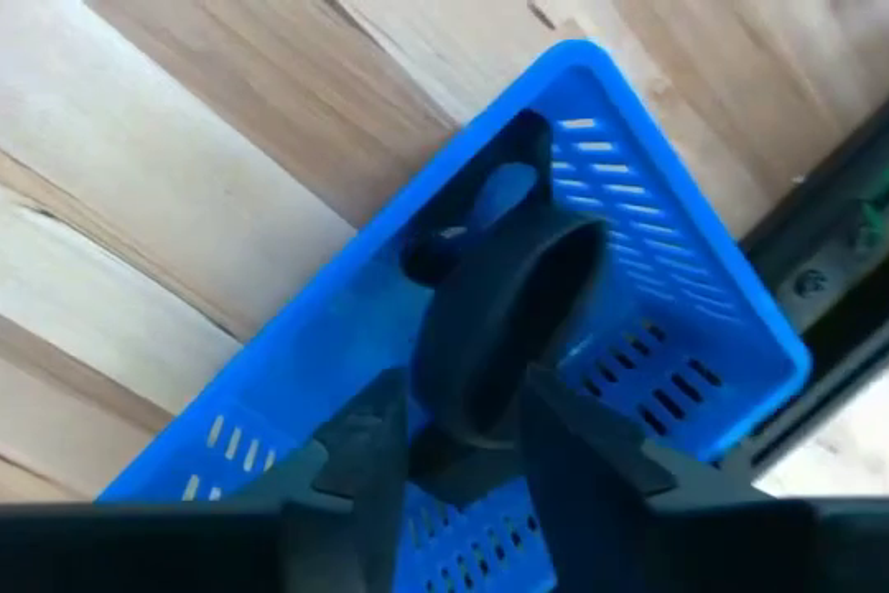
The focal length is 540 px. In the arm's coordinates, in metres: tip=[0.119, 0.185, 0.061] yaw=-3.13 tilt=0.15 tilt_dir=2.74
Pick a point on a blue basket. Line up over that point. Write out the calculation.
Blue basket: at (377, 313)
Going straight down, the gripper lands at: (450, 341)
Gap right in the image ≈ -0.015 m
Gap up in the image ≈ -0.015 m (measured parallel to the ground, though from here the point appears above the landing spot)
Image right, in the arm's axes = (cos(yaw), sin(yaw)) = (cos(-3.13), sin(-3.13)) = (-1.000, -0.012)
Image up, in the arm's axes = (-sin(yaw), cos(yaw)) = (0.012, -1.000)
Move = gap right × image right + gap up × image up = -0.015 × (-1.000, -0.012) + (-0.015) × (0.012, -1.000) = (0.015, 0.015) m
New position = tip + move = (0.119, 0.185) + (0.015, 0.015) = (0.134, 0.200) m
Length of the move = √(0.015² + 0.015²) = 0.021 m
Lined up before moving (within 0.02 m)? 0.021 ≥ 0.02, so no
